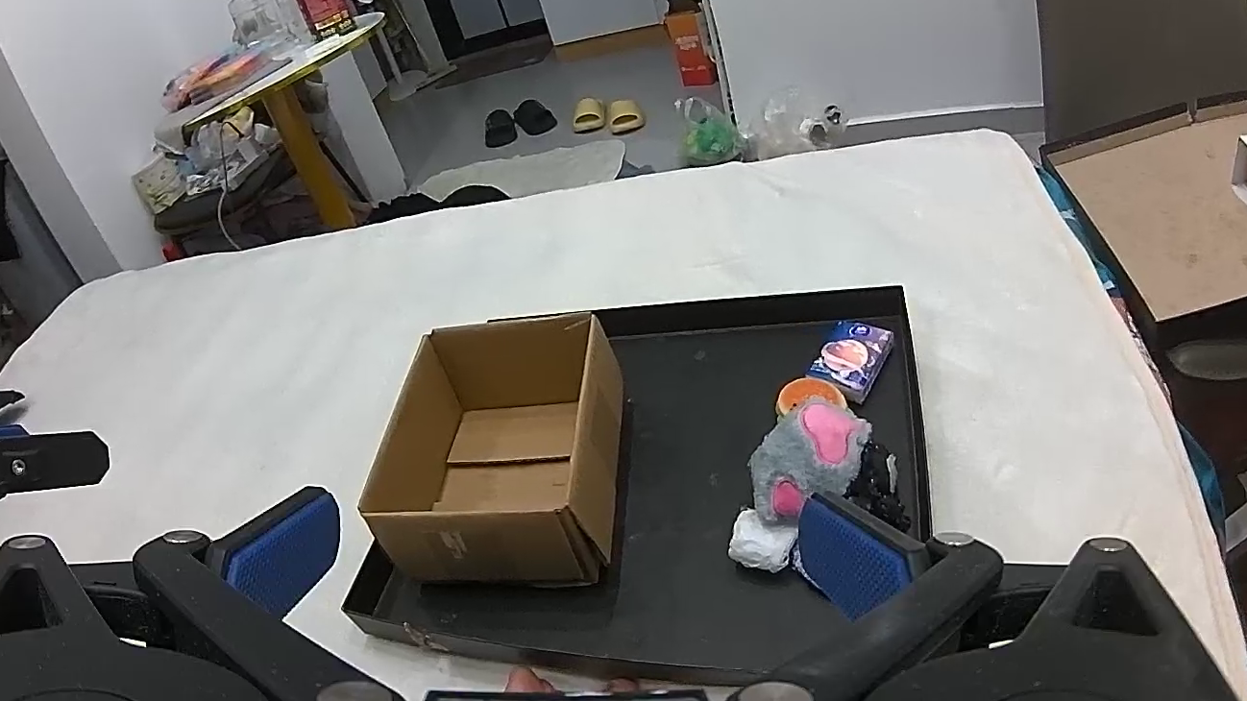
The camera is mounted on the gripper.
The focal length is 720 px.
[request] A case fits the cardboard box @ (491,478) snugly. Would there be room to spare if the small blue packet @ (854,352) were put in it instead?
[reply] yes
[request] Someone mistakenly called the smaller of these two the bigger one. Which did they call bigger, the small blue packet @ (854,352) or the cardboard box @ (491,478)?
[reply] the small blue packet
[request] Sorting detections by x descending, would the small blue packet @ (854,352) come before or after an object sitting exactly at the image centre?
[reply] before
